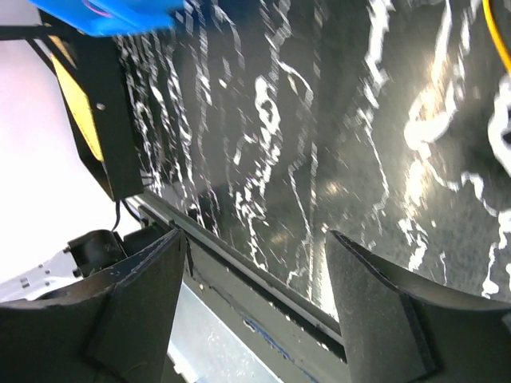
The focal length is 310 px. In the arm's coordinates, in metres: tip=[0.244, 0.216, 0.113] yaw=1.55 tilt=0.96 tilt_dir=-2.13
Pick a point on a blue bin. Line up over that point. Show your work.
Blue bin: at (98, 17)
Going straight down, the gripper lands at: (371, 183)
Error right in the picture ≈ -0.327 m
Error up in the picture ≈ 0.117 m
Picture right, in the arm's axes = (cos(yaw), sin(yaw)) = (cos(1.55), sin(1.55)) = (0.021, 1.000)
Picture up, in the arm's axes = (-sin(yaw), cos(yaw)) = (-1.000, 0.021)
Move = error right * picture right + error up * picture up = -0.327 * (0.021, 1.000) + 0.117 * (-1.000, 0.021) = (-0.124, -0.325) m
New position = tip + move = (0.244, 0.216) + (-0.124, -0.325) = (0.120, -0.109) m
Length of the move = sqrt((-0.124)^2 + (-0.325)^2) = 0.348 m
Already lined up (within 0.02 m)? 0.348 >= 0.02, so no
